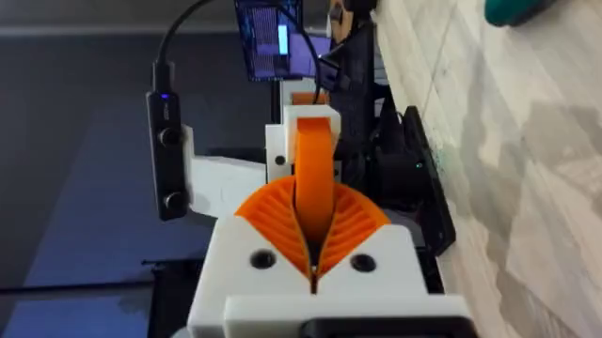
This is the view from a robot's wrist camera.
Input: I need to know if the point at (10, 152) is closer than 1 meter to the camera.
a. Yes b. No
Output: b
Input: Could you estimate how far the point at (497, 110) is from the camera?
a. 0.3 meters b. 0.7 meters c. 0.1 meters
Output: a
Input: Checking: how far is the point at (223, 38) from my camera right now?
a. 1.1 meters b. 1.9 meters c. 3.4 meters
Output: c
Input: Is the point at (188, 45) or is the point at (454, 277) the farther one from the camera?
a. the point at (188, 45) b. the point at (454, 277)
Output: a
Input: Give me the range from the camera to the point at (56, 14).
a. 3.1 meters b. 1.5 meters
Output: a
Input: Looking at this photo, what's the depth of the point at (54, 316)?
a. 2.0 meters b. 1.1 meters
Output: a
Input: Straight-line distance, the point at (497, 110) to the point at (454, 277)? Measure in metres. Roughly is fine.
Output: 0.2 meters
